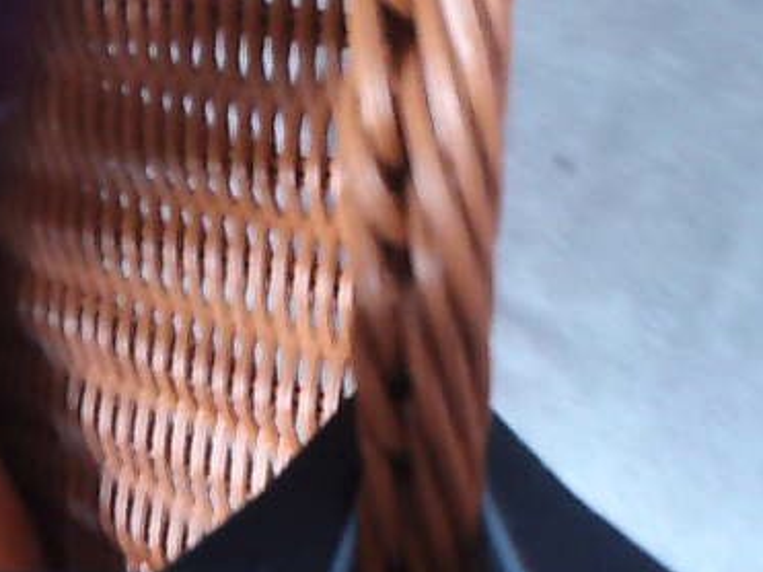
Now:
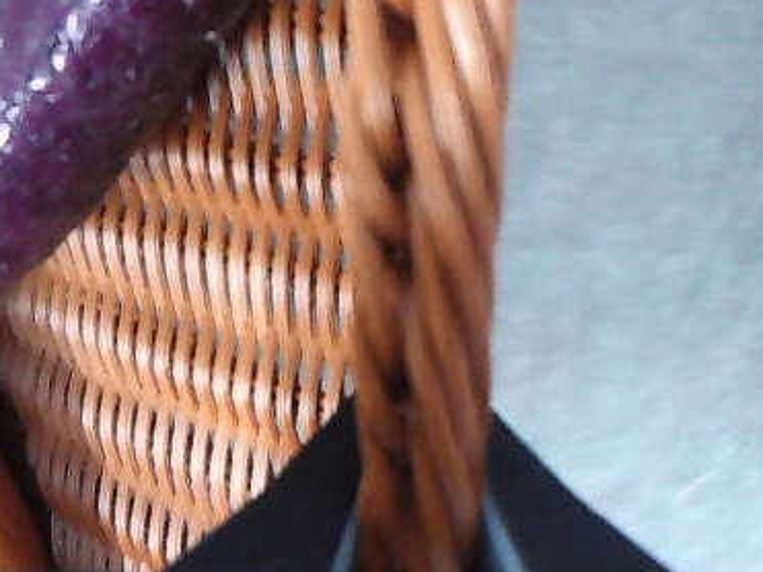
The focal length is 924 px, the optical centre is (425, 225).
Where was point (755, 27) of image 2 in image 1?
out of view
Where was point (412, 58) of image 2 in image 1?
moved
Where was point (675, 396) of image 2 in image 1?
out of view
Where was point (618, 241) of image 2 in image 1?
out of view
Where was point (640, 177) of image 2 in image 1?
out of view
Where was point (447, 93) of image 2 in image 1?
moved
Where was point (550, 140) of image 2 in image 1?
out of view
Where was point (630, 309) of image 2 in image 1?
out of view
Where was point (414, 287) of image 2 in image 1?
moved
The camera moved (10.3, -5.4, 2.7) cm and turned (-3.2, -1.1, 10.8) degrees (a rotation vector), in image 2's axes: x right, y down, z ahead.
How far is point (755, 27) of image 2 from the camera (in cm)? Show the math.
Same point in image 1: out of view, so can't triangulate
Estimated depth ≈ 22.8 cm
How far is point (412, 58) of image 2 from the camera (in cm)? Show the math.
Same point in image 1: it moved, so can't triangulate
Estimated depth ≈ 8.7 cm
